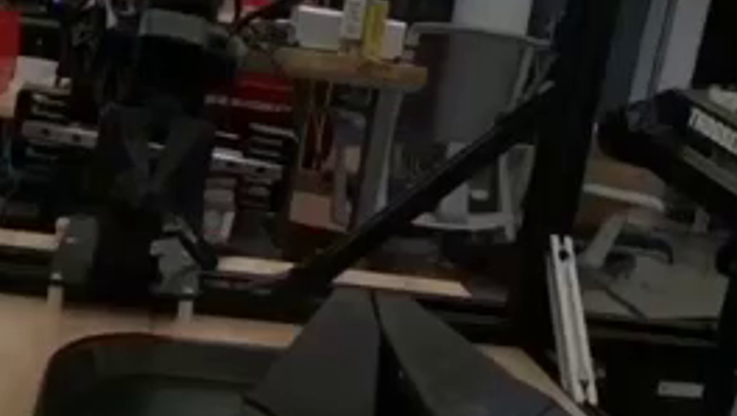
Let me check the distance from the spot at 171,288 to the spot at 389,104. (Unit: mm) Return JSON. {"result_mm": 1461}
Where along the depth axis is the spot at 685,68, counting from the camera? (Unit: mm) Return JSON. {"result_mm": 4396}
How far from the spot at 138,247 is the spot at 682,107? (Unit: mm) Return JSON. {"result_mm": 523}
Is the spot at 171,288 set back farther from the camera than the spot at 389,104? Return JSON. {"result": false}
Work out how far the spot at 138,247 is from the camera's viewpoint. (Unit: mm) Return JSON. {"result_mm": 749}
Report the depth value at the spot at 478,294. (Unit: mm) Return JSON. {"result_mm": 857}
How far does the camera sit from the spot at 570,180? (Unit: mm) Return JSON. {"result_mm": 772}
